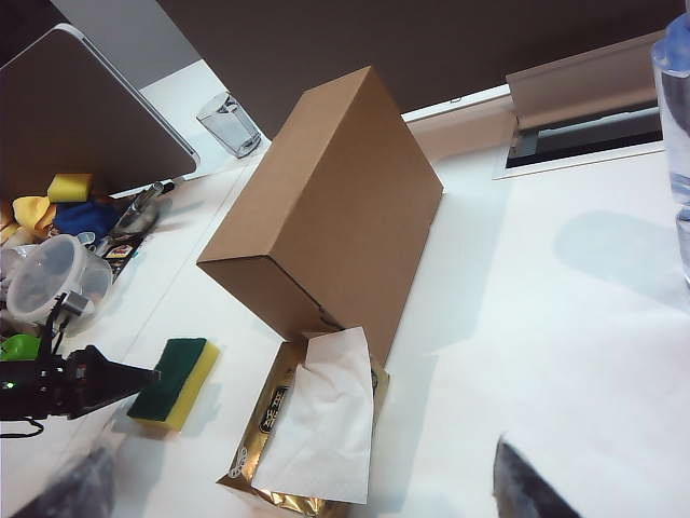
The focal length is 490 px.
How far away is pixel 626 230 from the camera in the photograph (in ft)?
1.39

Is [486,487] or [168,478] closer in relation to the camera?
[486,487]

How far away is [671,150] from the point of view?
0.26 metres

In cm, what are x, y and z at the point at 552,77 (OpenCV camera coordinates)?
(22.3, -20.0, 54.6)

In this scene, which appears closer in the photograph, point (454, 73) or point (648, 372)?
point (648, 372)

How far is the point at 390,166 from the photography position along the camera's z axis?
1.588 feet

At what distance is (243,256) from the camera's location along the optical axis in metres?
0.37

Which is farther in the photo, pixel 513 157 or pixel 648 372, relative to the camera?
pixel 513 157

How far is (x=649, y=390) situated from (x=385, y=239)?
24.2 centimetres

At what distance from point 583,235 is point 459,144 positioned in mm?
235

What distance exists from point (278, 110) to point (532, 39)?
38.1 centimetres

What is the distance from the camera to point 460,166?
0.60 meters

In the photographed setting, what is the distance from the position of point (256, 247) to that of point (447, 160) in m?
0.34

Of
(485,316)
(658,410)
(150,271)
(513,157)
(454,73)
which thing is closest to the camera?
(658,410)

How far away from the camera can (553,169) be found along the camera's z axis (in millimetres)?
513

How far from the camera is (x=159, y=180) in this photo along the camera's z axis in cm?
103.8

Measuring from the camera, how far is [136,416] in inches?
22.14

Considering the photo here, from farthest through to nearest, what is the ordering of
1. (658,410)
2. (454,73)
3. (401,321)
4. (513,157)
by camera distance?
1. (454,73)
2. (513,157)
3. (401,321)
4. (658,410)

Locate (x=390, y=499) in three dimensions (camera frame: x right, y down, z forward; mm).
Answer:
(30, 185, 377)

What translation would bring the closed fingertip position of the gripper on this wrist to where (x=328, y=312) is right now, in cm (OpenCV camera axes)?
(-1.0, 0.7, 30.2)

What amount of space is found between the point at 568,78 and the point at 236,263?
0.42 meters

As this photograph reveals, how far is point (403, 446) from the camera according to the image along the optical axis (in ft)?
1.31

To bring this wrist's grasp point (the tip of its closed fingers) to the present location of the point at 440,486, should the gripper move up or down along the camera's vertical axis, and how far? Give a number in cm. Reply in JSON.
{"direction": "down", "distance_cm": 13.1}

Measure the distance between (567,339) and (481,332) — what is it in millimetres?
71

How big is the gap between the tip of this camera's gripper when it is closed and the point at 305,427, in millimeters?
306

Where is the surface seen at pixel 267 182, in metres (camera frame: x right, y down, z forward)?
(-0.073, -0.065, 0.430)

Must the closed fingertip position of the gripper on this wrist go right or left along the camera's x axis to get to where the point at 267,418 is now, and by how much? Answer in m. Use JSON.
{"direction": "left", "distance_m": 0.060}
